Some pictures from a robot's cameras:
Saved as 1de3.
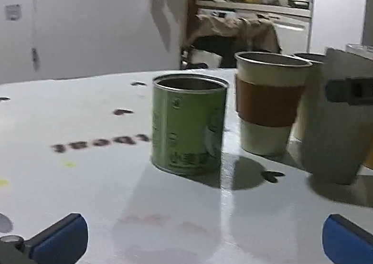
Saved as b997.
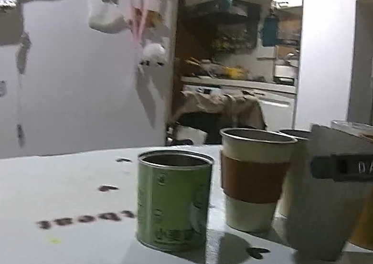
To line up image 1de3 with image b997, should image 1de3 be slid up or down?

Down.

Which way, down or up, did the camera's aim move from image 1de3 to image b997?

Up.

